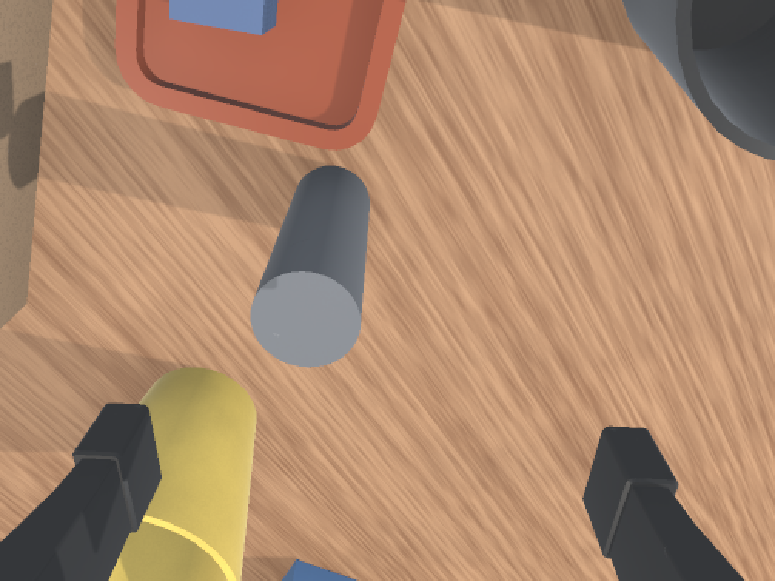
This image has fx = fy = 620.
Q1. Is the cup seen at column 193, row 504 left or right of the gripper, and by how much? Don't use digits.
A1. Six centimetres left

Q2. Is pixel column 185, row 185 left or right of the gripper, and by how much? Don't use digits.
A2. Seven centimetres left

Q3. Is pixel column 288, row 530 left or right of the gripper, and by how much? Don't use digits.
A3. Five centimetres left

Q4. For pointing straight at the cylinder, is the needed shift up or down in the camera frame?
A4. Up

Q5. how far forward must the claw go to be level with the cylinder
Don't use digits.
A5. Five centimetres

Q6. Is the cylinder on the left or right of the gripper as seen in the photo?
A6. Left

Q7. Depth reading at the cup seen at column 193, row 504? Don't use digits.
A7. Twenty-one centimetres

